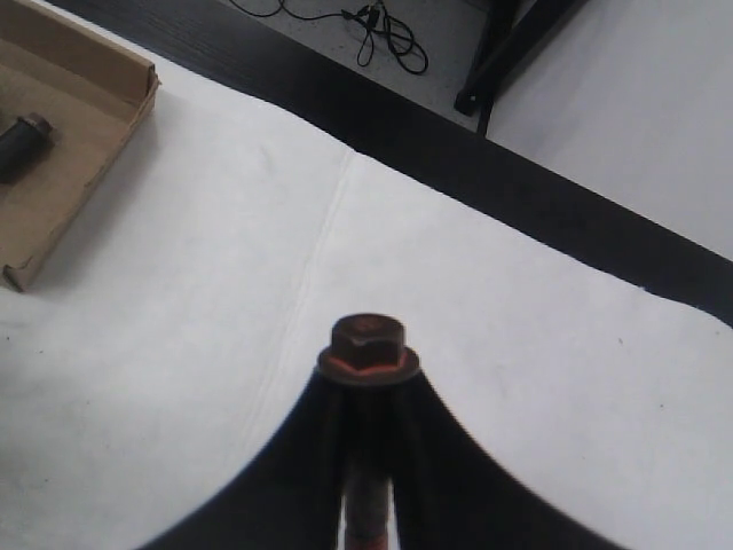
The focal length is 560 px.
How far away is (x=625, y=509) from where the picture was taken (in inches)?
15.54

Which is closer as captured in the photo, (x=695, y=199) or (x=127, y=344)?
(x=127, y=344)

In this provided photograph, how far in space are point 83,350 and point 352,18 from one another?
1375 mm

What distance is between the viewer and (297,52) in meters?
0.443

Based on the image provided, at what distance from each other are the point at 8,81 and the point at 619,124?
2.608ft

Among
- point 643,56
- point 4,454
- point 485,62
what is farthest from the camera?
point 485,62

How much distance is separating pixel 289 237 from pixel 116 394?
141 millimetres

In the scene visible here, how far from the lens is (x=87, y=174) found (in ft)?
1.143

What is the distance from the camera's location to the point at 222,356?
339 mm

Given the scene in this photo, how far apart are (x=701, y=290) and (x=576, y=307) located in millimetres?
144

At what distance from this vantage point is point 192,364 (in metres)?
0.331

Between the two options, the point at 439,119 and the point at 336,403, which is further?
the point at 439,119

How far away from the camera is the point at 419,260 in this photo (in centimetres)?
41.2

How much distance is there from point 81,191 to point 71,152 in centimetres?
5.6

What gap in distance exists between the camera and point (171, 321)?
33.6 centimetres

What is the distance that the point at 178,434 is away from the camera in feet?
1.034

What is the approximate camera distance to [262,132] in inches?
15.85

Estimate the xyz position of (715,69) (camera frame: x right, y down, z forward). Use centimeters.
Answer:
(42.1, -21.8, 68.5)

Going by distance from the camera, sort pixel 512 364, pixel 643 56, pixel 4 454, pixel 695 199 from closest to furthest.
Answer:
pixel 4 454 < pixel 512 364 < pixel 695 199 < pixel 643 56

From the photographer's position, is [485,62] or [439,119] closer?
[439,119]

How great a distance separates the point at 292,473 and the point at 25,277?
0.279m

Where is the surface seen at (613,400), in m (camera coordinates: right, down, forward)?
(0.185, 0.114, 0.426)

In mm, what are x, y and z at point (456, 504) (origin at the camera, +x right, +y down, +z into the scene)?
(11, 31, 69)
